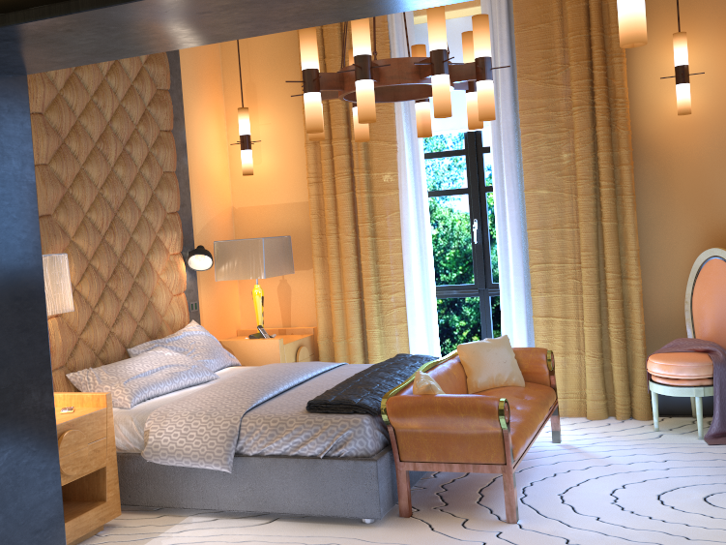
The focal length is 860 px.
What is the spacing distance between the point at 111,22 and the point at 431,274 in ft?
13.7

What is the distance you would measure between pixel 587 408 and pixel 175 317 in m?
2.95

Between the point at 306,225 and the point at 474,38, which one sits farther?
the point at 306,225

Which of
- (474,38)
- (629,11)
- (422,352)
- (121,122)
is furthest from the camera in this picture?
(422,352)

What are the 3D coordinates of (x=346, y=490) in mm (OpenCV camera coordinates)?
(-80, 1053, 4178)

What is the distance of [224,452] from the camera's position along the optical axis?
4.33m

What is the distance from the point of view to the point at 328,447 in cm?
420

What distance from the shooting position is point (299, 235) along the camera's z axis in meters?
6.88

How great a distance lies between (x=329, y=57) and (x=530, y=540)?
397 centimetres

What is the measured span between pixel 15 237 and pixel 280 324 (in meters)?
3.98

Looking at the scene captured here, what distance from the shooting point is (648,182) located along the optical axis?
5911 millimetres

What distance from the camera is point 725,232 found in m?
5.76

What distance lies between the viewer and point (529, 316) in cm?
620

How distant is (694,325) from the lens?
5.73 meters

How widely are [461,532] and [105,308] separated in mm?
2662

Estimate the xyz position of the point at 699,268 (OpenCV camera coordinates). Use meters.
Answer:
(2.25, -0.03, 5.73)

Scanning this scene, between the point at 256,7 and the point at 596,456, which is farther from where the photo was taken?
the point at 596,456

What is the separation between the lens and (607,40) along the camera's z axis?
5793 millimetres

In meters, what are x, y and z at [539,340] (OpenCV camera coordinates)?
(1.26, 0.48, 6.13)

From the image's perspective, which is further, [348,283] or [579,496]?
[348,283]

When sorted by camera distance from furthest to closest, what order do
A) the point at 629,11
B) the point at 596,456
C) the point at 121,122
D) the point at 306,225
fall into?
1. the point at 306,225
2. the point at 121,122
3. the point at 596,456
4. the point at 629,11

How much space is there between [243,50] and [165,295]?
7.31ft

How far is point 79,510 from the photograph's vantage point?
168 inches
